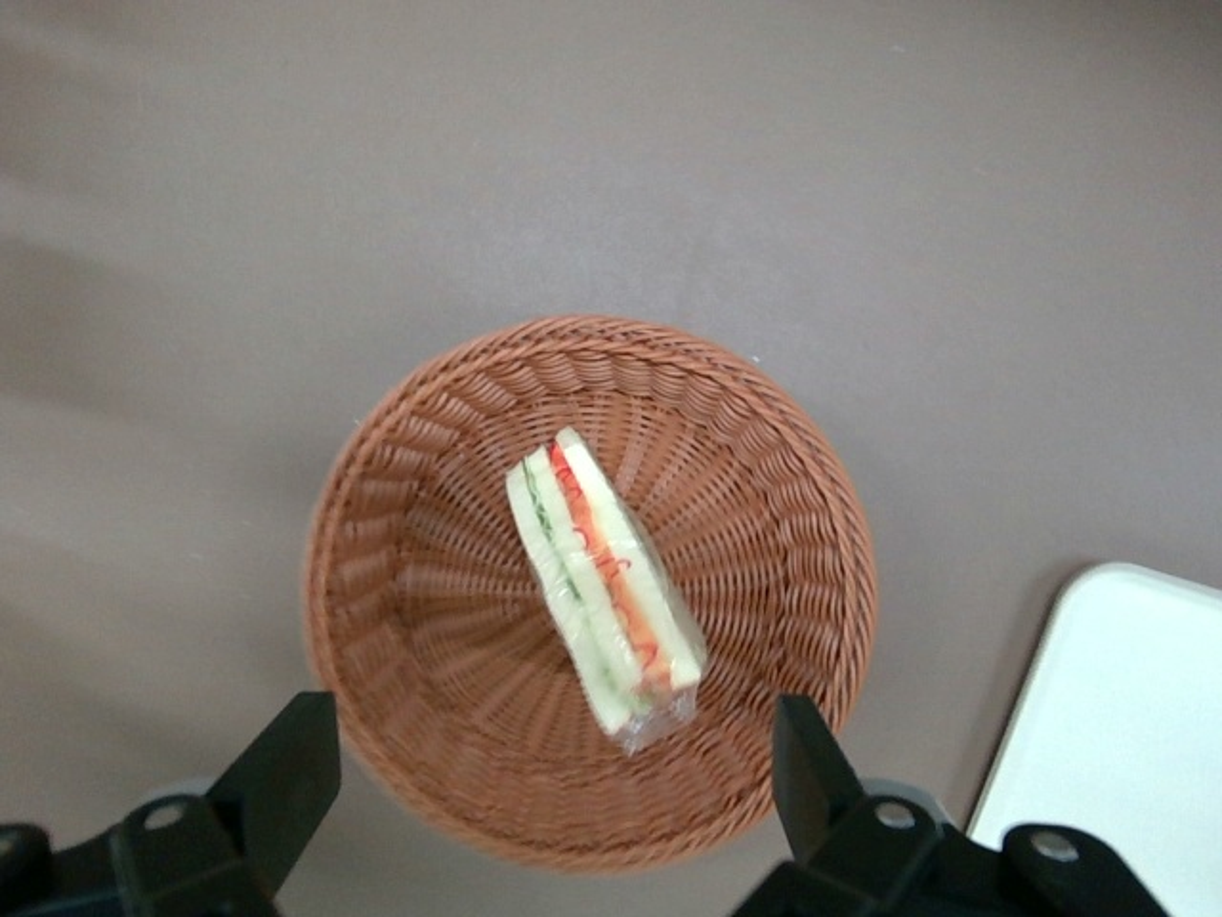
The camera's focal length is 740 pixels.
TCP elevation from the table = 26.4 centimeters.
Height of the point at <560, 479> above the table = 5.2 centimeters.
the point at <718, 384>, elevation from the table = 5.1 centimeters.
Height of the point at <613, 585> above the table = 9.8 centimeters.
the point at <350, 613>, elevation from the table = 3.7 centimeters.
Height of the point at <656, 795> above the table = 3.0 centimeters.
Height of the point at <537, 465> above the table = 4.1 centimeters.
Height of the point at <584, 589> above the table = 9.5 centimeters.
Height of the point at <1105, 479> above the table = 0.0 centimeters.
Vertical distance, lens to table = 42.1 centimeters.
